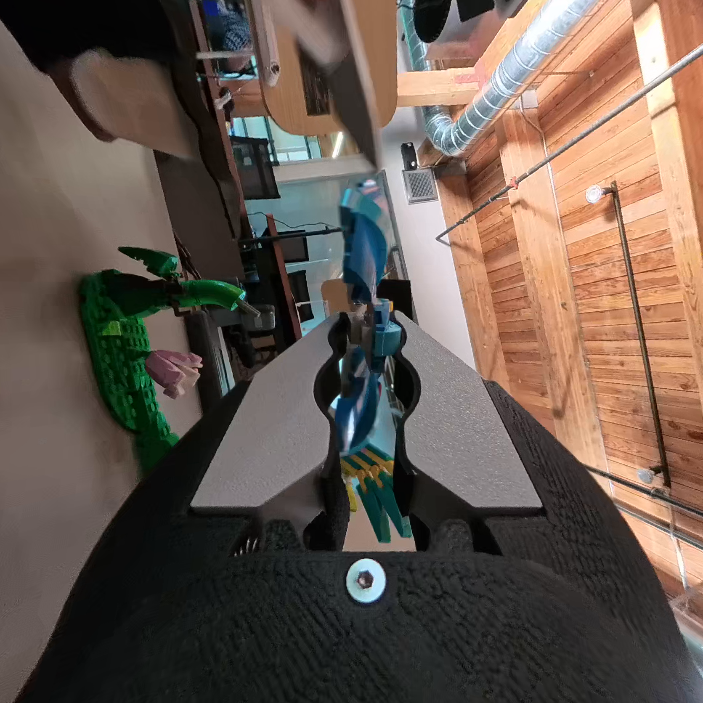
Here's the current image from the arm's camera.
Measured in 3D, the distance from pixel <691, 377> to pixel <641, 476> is 0.87 meters.
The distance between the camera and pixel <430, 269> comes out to 4.19 meters.
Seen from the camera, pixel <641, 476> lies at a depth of 2.59 meters.
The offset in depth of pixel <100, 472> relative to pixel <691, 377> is -2.11 meters.
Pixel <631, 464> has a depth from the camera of 2.91 meters.
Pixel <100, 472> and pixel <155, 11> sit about 0.20 meters from each other.
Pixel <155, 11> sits 0.13 meters from the camera.
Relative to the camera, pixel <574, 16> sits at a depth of 1.75 meters.
